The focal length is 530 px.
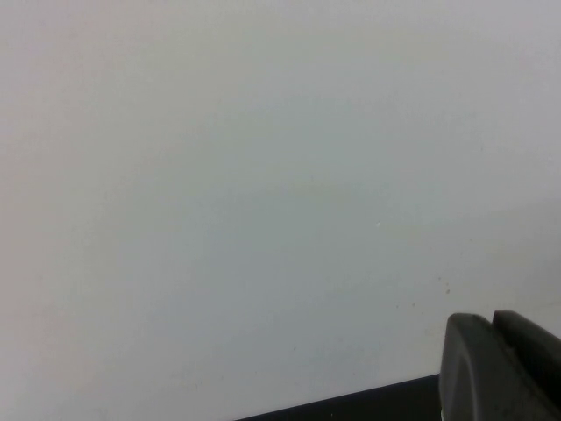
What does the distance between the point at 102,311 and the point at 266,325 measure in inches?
7.12

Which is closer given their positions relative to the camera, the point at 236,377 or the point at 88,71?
the point at 88,71

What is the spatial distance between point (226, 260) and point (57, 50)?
0.857ft

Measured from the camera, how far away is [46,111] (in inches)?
19.53

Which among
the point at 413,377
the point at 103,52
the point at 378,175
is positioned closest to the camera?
the point at 103,52

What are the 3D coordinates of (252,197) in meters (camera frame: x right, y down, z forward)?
(-0.032, -0.019, 0.560)

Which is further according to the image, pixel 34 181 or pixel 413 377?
pixel 413 377

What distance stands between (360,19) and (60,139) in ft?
1.005

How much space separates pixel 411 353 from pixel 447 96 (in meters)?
0.316

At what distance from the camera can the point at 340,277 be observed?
61.2cm

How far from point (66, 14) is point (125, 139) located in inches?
4.66

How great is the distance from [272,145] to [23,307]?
0.308m

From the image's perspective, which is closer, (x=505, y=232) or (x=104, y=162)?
(x=104, y=162)

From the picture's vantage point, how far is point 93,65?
489 millimetres

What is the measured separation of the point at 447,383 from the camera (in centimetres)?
11.6

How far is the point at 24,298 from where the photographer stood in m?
0.555

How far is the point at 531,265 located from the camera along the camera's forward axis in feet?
2.145

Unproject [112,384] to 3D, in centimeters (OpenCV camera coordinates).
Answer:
(-19.2, 19.1, 60.7)

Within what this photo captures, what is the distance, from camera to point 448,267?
0.634 m

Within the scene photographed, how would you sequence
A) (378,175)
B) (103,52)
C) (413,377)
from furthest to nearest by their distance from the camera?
(413,377) > (378,175) > (103,52)

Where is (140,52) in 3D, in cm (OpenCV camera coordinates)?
(-13.0, -15.0, 49.1)

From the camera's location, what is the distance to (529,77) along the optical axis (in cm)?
56.6

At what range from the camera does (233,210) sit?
0.561m
